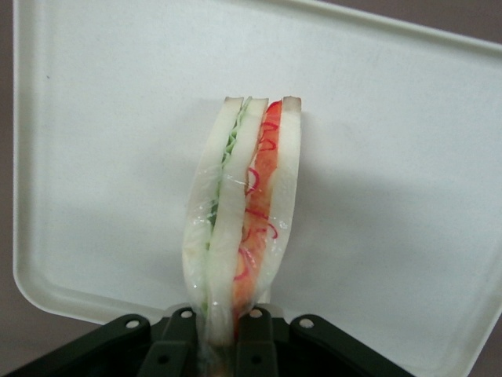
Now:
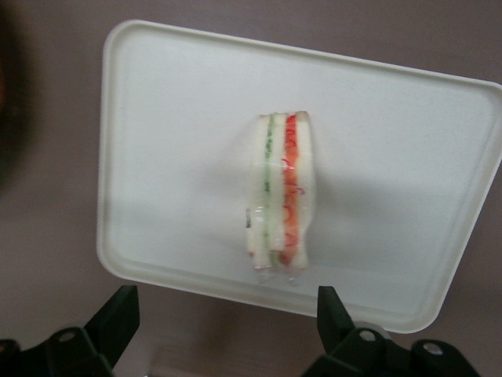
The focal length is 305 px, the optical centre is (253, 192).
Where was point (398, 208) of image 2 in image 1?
[426, 233]
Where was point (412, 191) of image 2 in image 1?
[446, 211]
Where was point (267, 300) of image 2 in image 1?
hidden
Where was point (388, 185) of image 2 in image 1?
[415, 202]
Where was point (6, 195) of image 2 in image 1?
out of view
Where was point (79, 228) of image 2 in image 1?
out of view
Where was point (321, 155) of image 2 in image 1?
[325, 156]
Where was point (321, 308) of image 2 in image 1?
on the gripper
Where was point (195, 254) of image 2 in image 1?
[149, 282]
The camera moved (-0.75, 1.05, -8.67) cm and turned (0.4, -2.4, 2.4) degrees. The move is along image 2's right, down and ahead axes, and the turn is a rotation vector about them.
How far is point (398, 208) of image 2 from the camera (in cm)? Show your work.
In image 1: (426, 233)
Lens distortion: small
Corrected for the turn = (426, 233) rotated by (-0.4, 2.4, -2.4) degrees = (445, 228)
Disparity in x = 445 − 398 = 47 px
Pixels from centre = 445 − 253 = 192 px
Depth = (focal length × move right − pixels from centre × move ahead) / disparity = (305 × (-0.75) − 192 × (-8.67)) / 47 = (-228.75 − (-1664.64)) / 47 = 1435.89 / 47 = 30.6 cm
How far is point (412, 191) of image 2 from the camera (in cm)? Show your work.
In image 1: (446, 211)
Lens distortion: small
Corrected for the turn = (446, 211) rotated by (-0.4, 2.4, -2.4) degrees = (465, 205)
Disparity in x = 465 − 412 = 53 px
Pixels from centre = 465 − 253 = 212 px
Depth = (focal length × move right − pixels from centre × move ahead) / disparity = (305 × (-0.75) − 212 × (-8.67)) / 53 = (-228.75 − (-1838.04)) / 53 = 1609.29 / 53 = 30.4 cm
